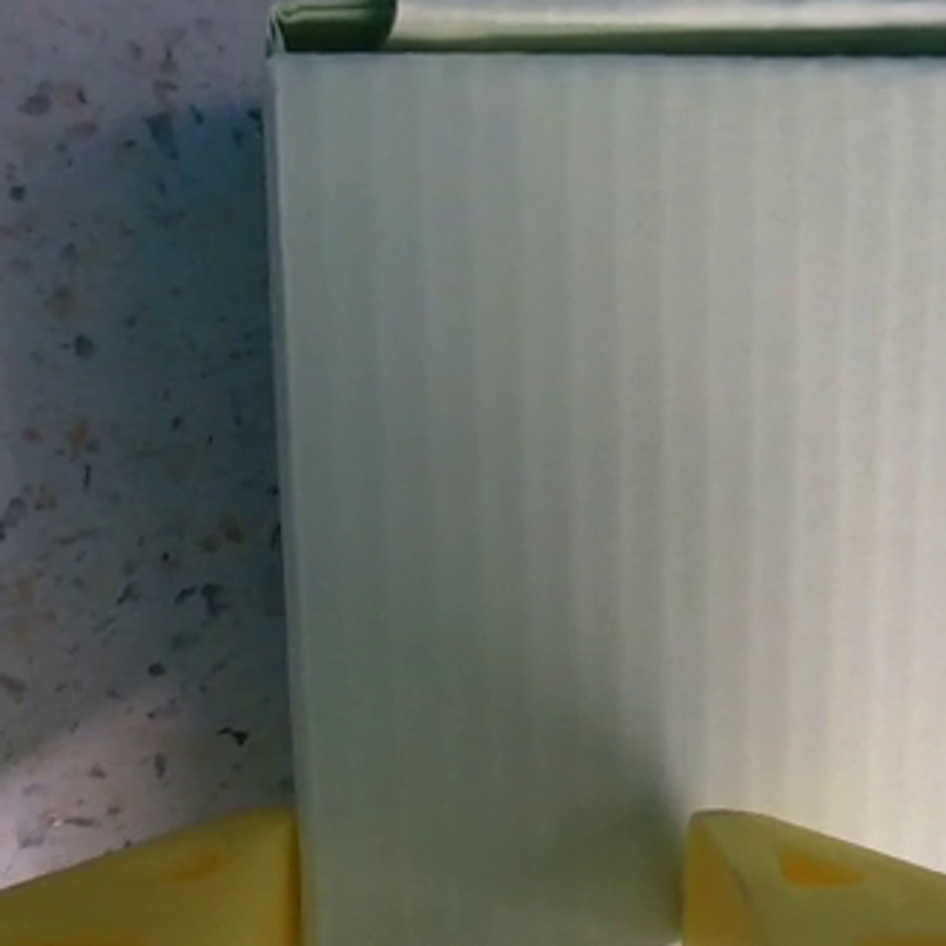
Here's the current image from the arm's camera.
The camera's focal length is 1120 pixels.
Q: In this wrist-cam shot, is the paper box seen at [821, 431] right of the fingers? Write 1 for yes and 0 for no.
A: 1
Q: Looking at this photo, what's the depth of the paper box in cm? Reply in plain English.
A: Somewhere near 9.5 centimeters.
